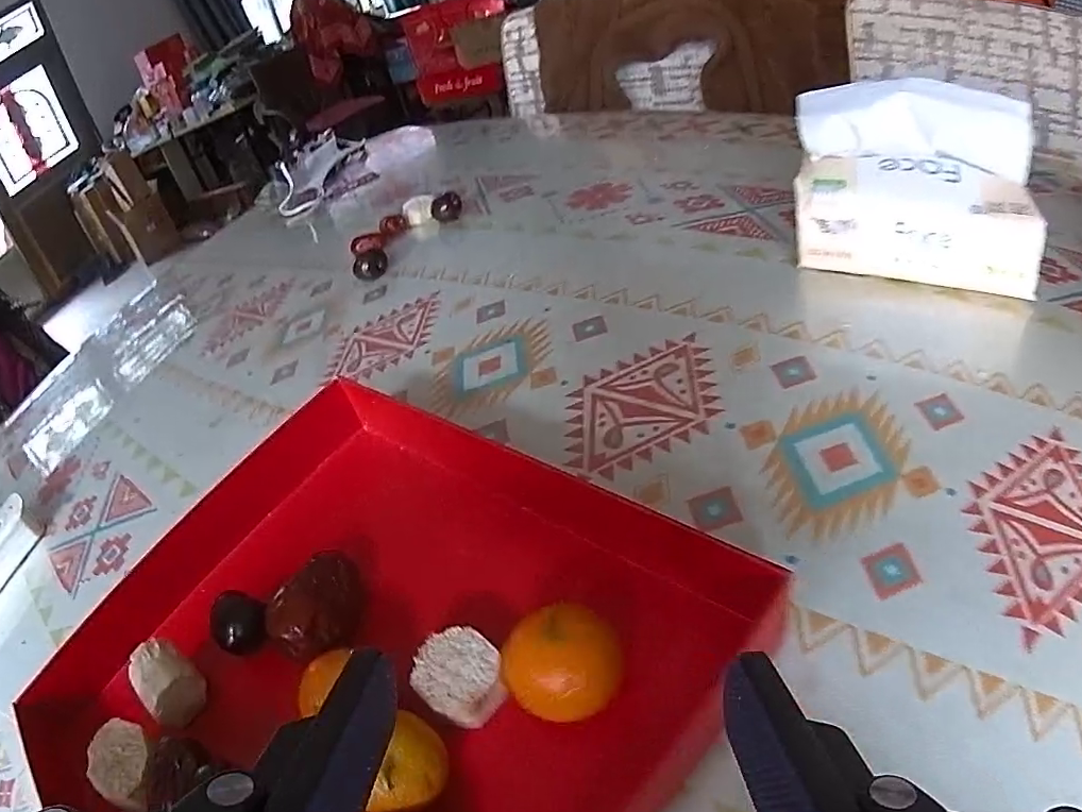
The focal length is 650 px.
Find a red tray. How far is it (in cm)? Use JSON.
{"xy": [462, 530], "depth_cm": 26.5}
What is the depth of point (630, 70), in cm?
76.3
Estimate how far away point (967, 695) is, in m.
0.169
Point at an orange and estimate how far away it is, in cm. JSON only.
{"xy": [563, 650], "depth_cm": 18.4}
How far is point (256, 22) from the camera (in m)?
4.200
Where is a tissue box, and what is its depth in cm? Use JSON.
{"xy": [952, 224], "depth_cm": 27.0}
